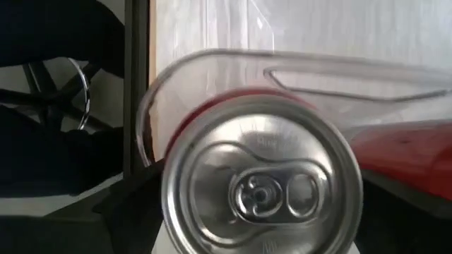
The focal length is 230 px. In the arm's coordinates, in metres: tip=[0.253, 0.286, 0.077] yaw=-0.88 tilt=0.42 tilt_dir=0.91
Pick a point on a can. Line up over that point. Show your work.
Can: pixel (263, 184)
Where the gripper would land: (250, 167)
Gap right in the picture ≈ 0.004 m
Gap up in the picture ≈ -0.002 m
Picture right, in the arm's axes = (cos(yaw), sin(yaw)) = (cos(-0.88), sin(-0.88)) = (0.637, -0.771)
Picture up, in the arm's axes = (-sin(yaw), cos(yaw)) = (0.771, 0.637)
Move = gap right × picture right + gap up × picture up = 0.004 × (0.637, -0.771) + (-0.002) × (0.771, 0.637) = (0.001, -0.004) m
Goal = tip + move = (0.253, 0.286) + (0.001, -0.004) = (0.254, 0.282) m
Length of the move = √(0.001² + (-0.004)²) = 0.004 m
Lined up already (within 0.02 m)? 0.004 < 0.02, so yes
